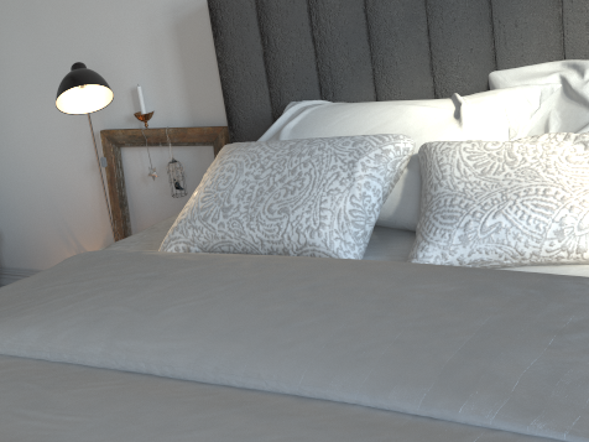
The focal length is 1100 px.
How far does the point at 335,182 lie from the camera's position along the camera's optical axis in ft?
7.57

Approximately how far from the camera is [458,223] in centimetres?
209

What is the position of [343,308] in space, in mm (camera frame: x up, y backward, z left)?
(-143, -1790, -79)

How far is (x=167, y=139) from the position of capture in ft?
11.5

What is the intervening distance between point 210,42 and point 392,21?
29.0 inches

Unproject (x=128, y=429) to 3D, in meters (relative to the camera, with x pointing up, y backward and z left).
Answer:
(-0.30, -1.58, 0.24)

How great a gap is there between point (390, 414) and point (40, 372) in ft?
2.19

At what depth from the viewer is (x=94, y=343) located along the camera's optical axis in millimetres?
1889

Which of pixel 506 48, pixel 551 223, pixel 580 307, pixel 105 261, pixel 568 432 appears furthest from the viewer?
pixel 506 48

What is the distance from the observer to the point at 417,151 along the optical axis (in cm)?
243

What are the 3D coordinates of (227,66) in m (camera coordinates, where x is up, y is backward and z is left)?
(0.44, -3.15, 0.19)

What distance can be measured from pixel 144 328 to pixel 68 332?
6.4 inches

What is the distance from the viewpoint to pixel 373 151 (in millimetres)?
2349

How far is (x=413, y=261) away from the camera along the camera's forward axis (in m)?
2.11

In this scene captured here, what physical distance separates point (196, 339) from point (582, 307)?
2.01 ft

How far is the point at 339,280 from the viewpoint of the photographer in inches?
75.5

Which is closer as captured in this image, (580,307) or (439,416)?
(439,416)

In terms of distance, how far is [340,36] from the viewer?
2914 millimetres

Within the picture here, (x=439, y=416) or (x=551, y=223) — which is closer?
(x=439, y=416)

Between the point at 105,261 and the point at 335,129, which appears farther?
the point at 335,129

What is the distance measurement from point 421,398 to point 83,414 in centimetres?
52

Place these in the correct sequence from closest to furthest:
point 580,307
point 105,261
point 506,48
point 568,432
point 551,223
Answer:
point 568,432 < point 580,307 < point 551,223 < point 105,261 < point 506,48

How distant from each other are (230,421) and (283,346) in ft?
0.61
